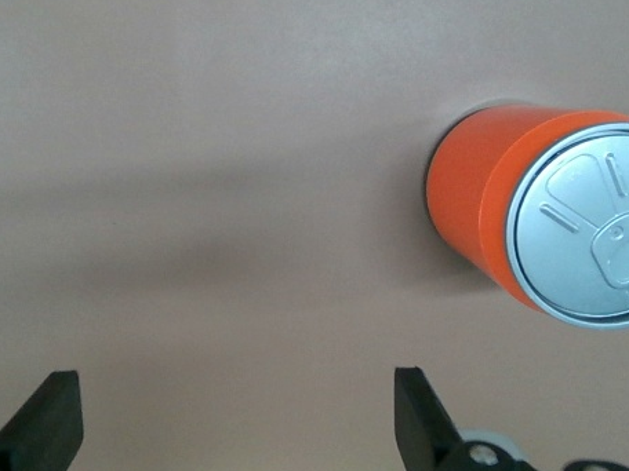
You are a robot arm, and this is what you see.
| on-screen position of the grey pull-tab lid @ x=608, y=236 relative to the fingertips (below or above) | Above. |
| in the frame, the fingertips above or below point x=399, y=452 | Above. |
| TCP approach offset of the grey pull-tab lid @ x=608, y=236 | 24.5 cm. |
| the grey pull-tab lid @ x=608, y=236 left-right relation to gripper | Right. |
